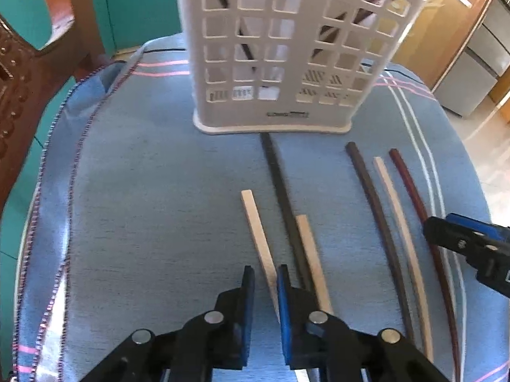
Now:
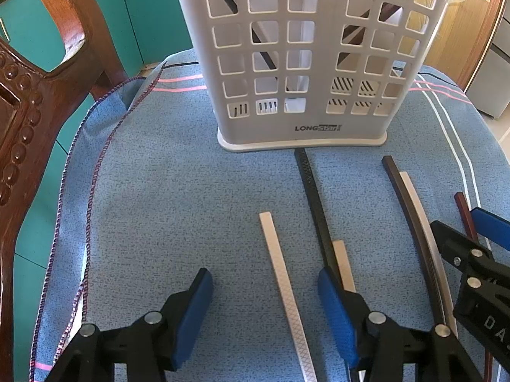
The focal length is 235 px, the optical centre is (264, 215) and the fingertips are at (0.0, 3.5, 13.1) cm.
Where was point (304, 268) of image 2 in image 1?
[275, 239]
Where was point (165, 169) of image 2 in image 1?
[142, 148]
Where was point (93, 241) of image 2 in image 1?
[74, 216]
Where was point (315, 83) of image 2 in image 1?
[288, 74]
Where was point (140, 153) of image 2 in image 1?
[120, 133]
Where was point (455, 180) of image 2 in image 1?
[413, 167]
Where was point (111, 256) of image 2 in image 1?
[93, 231]
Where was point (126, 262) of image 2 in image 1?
[106, 236]
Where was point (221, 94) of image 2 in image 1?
[202, 80]
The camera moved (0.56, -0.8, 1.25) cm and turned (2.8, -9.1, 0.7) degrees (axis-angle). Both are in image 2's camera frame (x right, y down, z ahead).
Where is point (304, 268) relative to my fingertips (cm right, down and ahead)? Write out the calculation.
Match in image 1: (275, 239)
Lens distortion: too large to triangulate
Depth ~ 12.4 cm
Right of the camera = (x - centre x) * depth / focal length = (304 - 264) * 12.4 / 235 = 2.1 cm
Down from the camera = (y - centre y) * depth / focal length = (268 - 215) * 12.4 / 235 = 2.8 cm
Offset = (right, down, depth) - fingertips = (2.1, 2.8, 12.4) - (0.0, 3.5, 13.1) = (2.1, -0.7, -0.7) cm
Between the fingers? maybe
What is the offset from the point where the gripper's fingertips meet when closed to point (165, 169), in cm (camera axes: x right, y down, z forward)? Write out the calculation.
Match in image 1: (142, 148)
Lens distortion: too large to triangulate
Depth ~ 14.9 cm
Right of the camera ~ -6.8 cm
Down from the camera ~ -3.1 cm
Offset = (right, down, depth) - fingertips = (-6.8, -3.1, 14.9) - (0.0, 3.5, 13.1) = (-6.8, -6.6, 1.8) cm
Between the fingers? no
